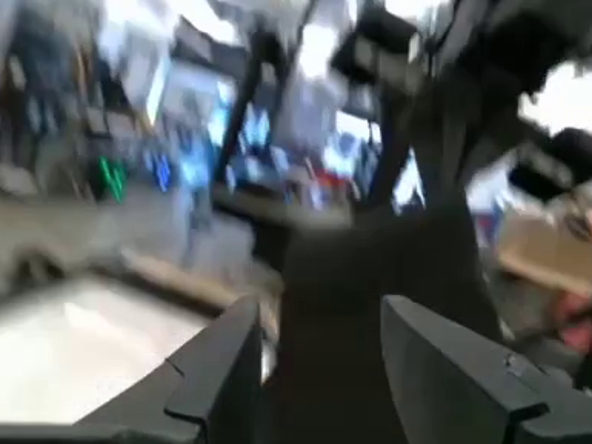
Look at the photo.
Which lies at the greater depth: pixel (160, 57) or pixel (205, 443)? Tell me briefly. Looks like pixel (160, 57).
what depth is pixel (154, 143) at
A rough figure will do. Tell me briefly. Roughly 459 centimeters.
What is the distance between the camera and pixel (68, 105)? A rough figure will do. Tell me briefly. Roughly 423 centimeters.
